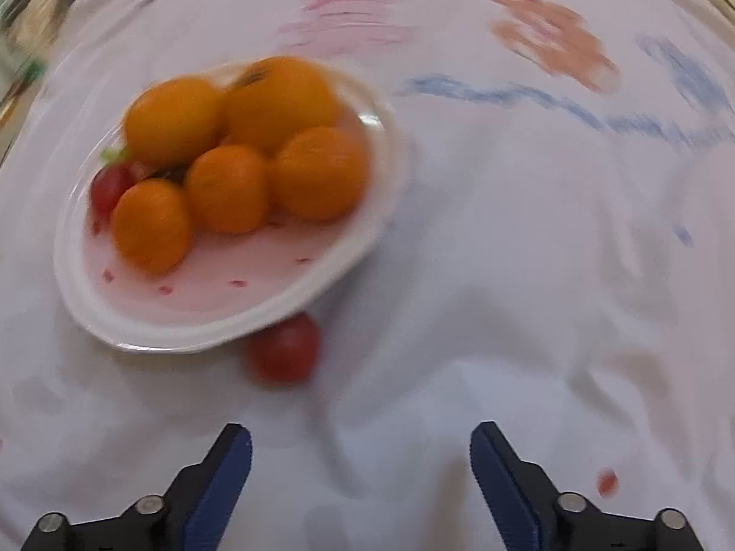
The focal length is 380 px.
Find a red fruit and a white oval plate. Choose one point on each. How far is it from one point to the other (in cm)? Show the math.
Red fruit: pixel (282, 353), depth ≈ 14.2 cm
White oval plate: pixel (231, 287), depth ≈ 16.8 cm
Gap across the image ≈ 4.2 cm
Depth gap = 16.8 - 14.2 = 2.6 cm
Total distance = √(gap across the image² + depth gap²) = √(4.2² + 2.6²) = 4.9 cm
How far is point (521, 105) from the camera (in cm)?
17.9
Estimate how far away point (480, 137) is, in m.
0.173
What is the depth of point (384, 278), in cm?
15.8
